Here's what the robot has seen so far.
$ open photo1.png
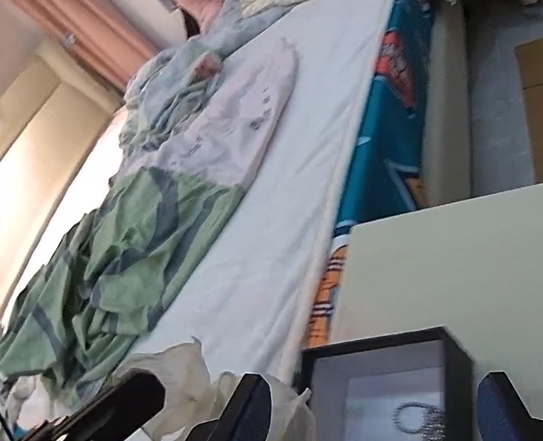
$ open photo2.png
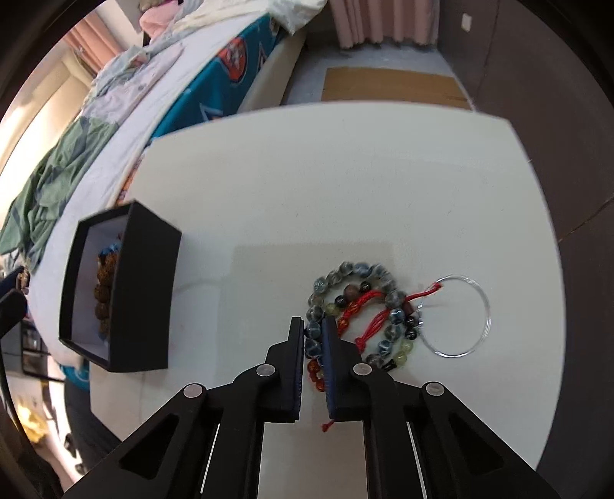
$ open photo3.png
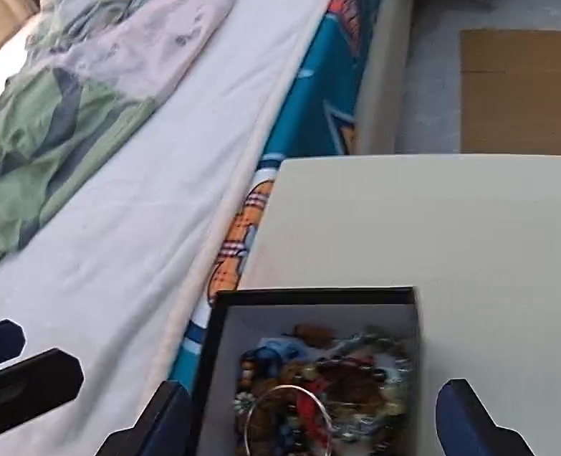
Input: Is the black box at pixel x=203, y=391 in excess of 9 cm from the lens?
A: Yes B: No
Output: A
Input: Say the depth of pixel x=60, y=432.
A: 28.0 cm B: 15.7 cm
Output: A
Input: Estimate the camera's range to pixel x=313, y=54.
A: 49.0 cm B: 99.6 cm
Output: A
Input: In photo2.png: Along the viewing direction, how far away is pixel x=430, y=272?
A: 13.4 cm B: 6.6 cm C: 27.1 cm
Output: A
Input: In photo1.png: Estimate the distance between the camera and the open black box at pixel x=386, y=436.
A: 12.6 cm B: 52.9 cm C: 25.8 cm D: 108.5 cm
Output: C
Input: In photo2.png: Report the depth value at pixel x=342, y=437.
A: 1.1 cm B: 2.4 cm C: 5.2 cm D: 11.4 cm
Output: D
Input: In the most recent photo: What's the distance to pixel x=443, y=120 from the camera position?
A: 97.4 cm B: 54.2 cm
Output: A
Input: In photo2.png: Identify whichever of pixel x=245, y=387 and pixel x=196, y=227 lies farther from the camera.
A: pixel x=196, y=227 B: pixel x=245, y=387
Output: A
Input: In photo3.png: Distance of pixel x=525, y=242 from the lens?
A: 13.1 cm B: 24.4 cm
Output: B
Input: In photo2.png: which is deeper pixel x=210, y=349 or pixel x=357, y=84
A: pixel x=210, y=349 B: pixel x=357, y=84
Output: B
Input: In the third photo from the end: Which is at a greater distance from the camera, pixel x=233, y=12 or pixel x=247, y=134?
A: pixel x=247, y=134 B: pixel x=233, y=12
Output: B
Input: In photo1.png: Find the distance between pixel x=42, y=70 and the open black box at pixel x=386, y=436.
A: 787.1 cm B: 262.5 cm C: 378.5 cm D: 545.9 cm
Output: B
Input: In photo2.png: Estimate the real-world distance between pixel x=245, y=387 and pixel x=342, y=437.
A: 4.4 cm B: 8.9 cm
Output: B
